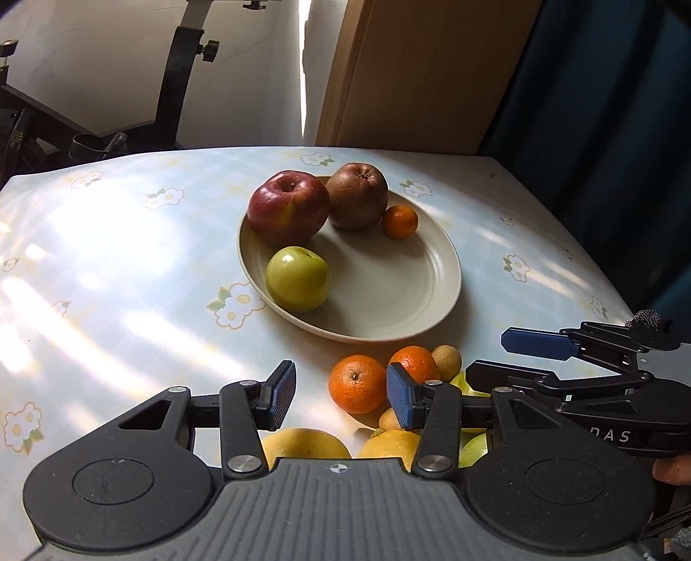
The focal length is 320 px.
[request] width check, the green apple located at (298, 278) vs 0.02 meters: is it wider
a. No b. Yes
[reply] b
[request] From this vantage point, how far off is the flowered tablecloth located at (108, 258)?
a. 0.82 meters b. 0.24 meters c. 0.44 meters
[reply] b
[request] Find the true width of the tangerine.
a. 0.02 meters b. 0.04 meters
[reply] b
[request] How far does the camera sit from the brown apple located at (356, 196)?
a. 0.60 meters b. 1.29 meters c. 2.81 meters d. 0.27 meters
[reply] d
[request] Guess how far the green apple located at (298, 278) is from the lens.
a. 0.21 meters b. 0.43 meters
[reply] a
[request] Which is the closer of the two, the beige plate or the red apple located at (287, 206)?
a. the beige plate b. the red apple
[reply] b
